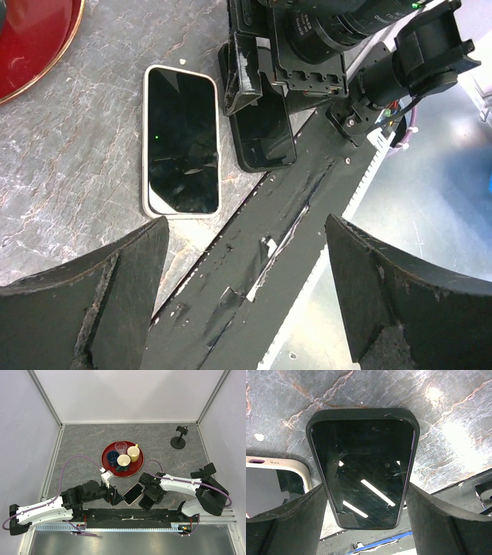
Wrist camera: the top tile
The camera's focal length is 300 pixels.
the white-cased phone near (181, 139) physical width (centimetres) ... 8
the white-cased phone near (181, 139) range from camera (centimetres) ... 29
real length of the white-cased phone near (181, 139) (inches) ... 6
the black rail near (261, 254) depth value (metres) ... 0.33
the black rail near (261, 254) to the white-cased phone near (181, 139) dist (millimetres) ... 147
